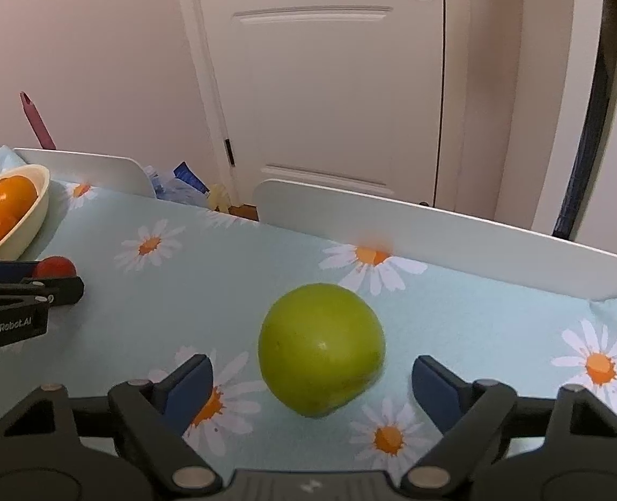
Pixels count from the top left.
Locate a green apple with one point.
(321, 348)

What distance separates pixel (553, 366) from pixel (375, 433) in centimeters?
9.6

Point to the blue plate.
not in frame

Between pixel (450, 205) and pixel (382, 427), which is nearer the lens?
pixel (382, 427)

